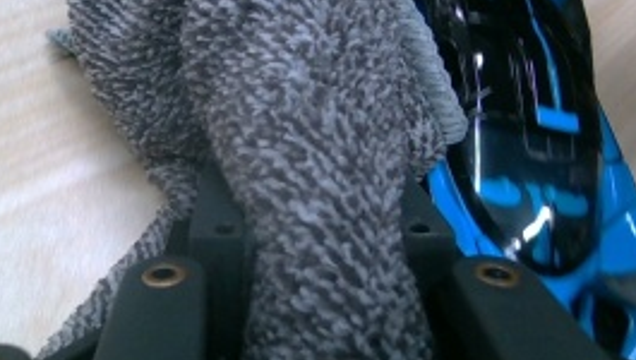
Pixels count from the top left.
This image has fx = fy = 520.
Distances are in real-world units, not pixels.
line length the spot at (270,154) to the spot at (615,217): 10 cm
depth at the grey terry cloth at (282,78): 7 cm
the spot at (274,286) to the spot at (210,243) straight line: 1 cm
